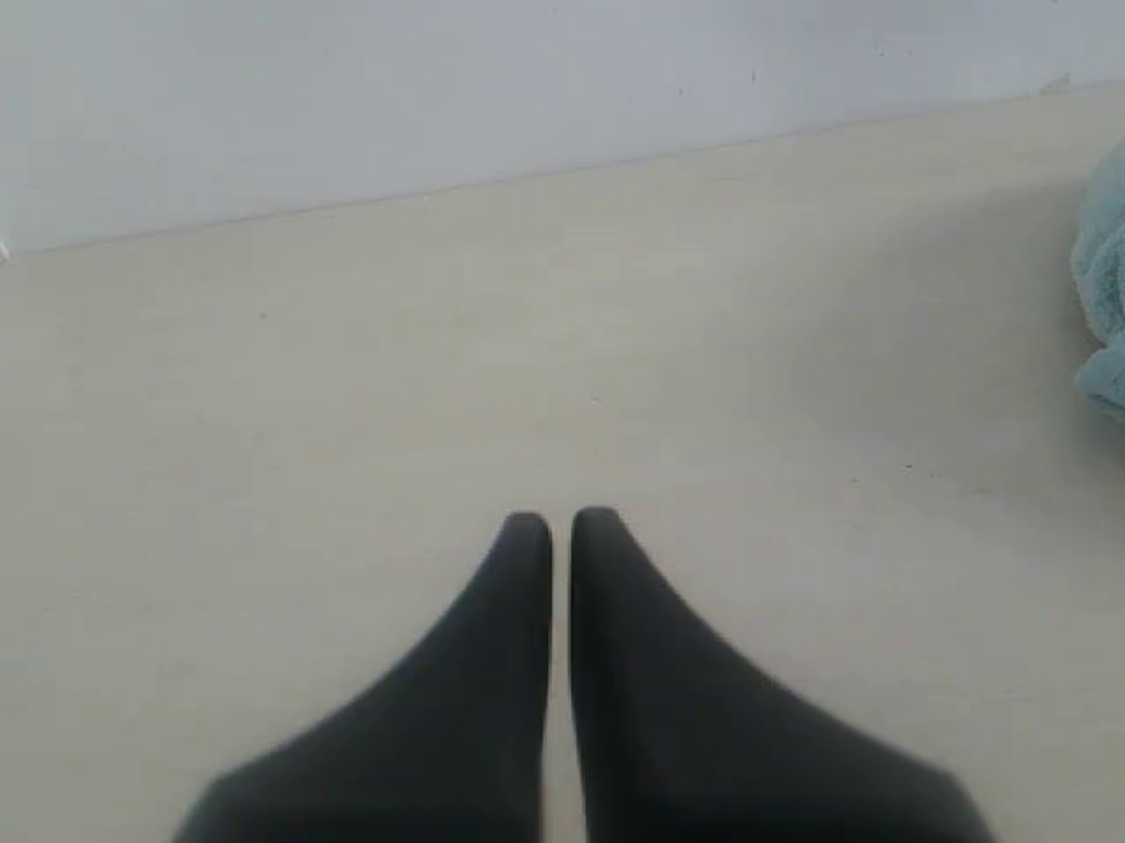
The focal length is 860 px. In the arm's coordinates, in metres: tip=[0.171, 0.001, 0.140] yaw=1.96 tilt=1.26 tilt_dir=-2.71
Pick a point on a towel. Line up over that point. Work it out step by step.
Towel: at (1104, 292)
Where the gripper would land: below the image
Error right in the image ~ 0.214 m
Error up in the image ~ 0.238 m
Image right, in the arm's axes = (cos(yaw), sin(yaw)) = (cos(1.96), sin(1.96)) = (-0.379, 0.925)
Image up, in the arm's axes = (-sin(yaw), cos(yaw)) = (-0.925, -0.379)
Move = error right * image right + error up * image up = 0.214 * (-0.379, 0.925) + 0.238 * (-0.925, -0.379) = (-0.301, 0.108) m
New position = tip + move = (0.171, 0.001) + (-0.301, 0.108) = (-0.130, 0.109) m
Length of the move = sqrt((-0.301)**2 + 0.108**2) = 0.320 m
Already lined up (within 0.02 m)? 0.320 >= 0.02, so no
